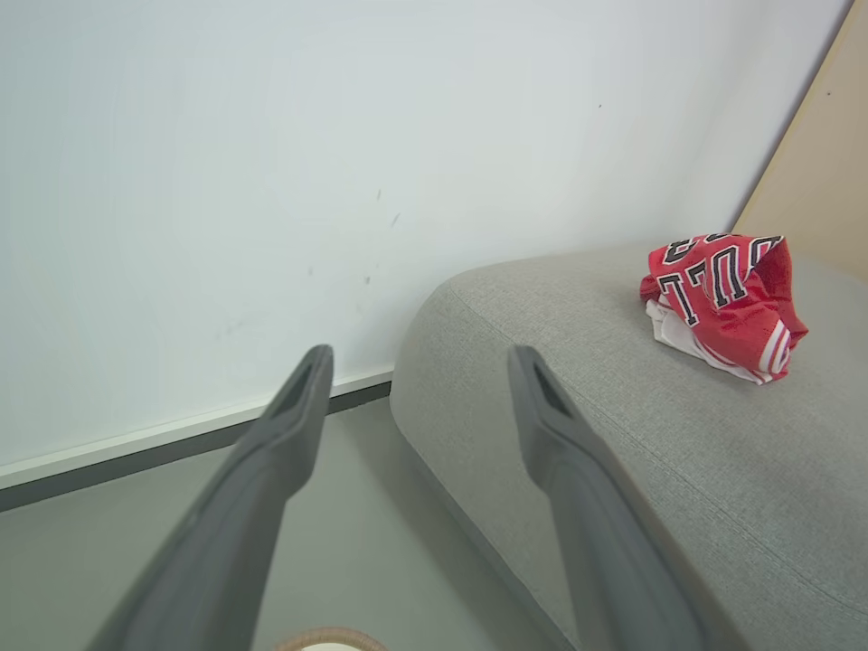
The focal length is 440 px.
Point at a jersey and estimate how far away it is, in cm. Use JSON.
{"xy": [719, 278], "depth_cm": 41.6}
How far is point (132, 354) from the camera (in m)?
0.51
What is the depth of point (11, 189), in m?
0.36
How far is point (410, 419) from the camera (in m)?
0.57
